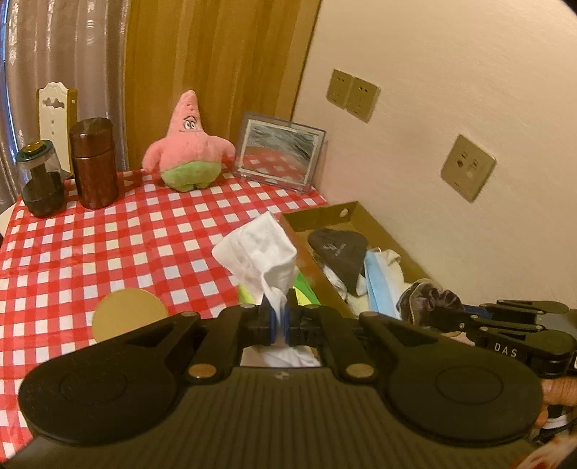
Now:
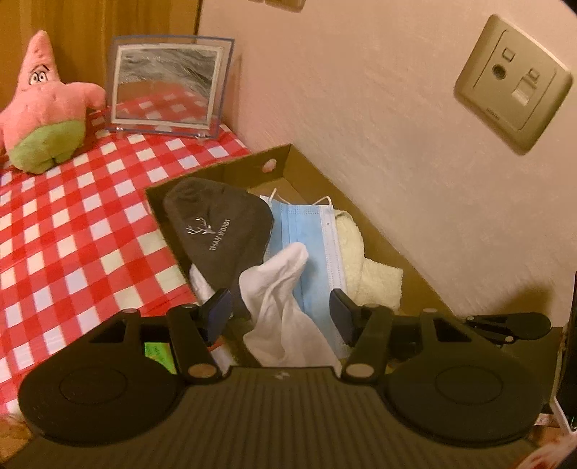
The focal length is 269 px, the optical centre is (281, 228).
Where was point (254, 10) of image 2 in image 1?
[338, 114]
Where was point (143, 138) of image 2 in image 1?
[259, 185]
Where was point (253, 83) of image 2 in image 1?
[335, 161]
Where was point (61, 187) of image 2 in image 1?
[204, 204]
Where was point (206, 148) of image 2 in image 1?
[302, 198]
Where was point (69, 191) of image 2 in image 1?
[211, 207]
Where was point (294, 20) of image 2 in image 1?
[363, 127]
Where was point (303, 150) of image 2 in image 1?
[364, 206]
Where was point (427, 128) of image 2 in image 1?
[427, 194]
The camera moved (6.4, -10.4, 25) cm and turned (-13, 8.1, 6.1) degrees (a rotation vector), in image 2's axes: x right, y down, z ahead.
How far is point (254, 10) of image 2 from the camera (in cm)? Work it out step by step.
In image 1: (338, 114)
Lens distortion: too large to triangulate
Depth ≈ 31.2 cm
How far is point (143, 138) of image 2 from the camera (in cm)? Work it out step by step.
In image 1: (259, 185)
Lens distortion: too large to triangulate
Depth ≈ 41.1 cm
